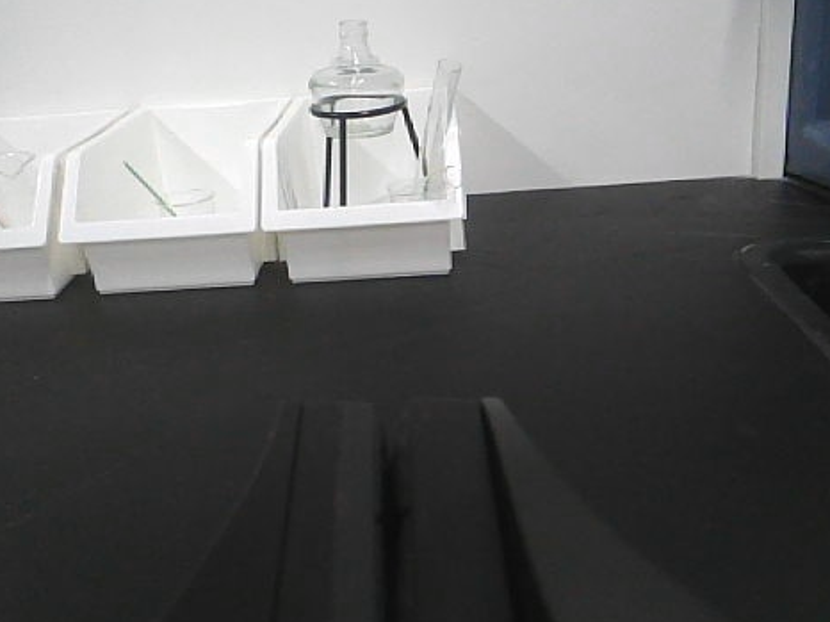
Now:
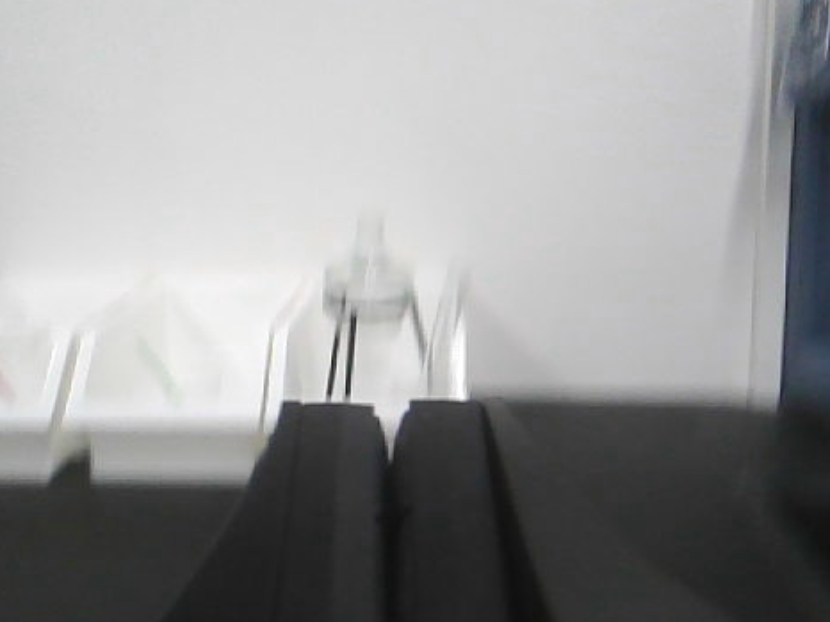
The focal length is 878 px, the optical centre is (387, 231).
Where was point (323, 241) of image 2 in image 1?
[307, 51]
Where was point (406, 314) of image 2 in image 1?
[398, 120]
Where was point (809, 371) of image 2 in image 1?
[815, 144]
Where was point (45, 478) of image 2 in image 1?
[48, 299]
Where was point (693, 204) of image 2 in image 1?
out of view
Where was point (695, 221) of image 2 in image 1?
[696, 4]
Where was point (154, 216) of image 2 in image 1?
[128, 34]
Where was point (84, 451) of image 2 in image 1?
[84, 272]
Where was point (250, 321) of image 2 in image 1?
[239, 139]
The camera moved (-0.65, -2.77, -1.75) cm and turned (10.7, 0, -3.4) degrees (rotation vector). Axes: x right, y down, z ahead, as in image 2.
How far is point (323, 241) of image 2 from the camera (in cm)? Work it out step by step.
Same point in image 1: (307, 51)
Lens distortion: small
Corrected for the turn = (307, 51) rotated by (-10.7, 0, 3.4) degrees = (314, 213)
Parallax in y = 213 - 241 = -28 px
Pixels from centre = 213 - 231 = -18 px
Depth = (focal length · move down - pixels from centre · move ahead) / parallax = (878 · (-2.77) - (-18) · (-1.75)) / (-28) = (-2432.06 - 31.5) / (-28) = -2463.56 / (-28) = 88.0 cm
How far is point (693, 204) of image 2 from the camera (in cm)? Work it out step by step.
Same point in image 1: out of view, so can't triangulate
Depth ≈ 85.9 cm
